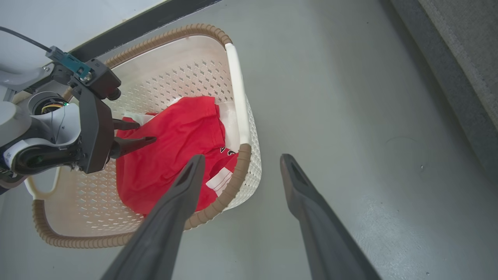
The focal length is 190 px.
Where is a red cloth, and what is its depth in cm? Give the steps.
Location: (187, 128)
Edge pixels: (116, 184), (224, 140)
Apparent span = sqrt((224 - 116)^2 + (184 - 140)^2) = 117 px
Real span ≈ 20.5 cm
Distance = focal length * real span / apparent span = 190 * 20.5 / 117 = 33.3 cm
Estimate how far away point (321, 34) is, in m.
0.344
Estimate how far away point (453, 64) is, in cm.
16.9
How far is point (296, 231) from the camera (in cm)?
27.8
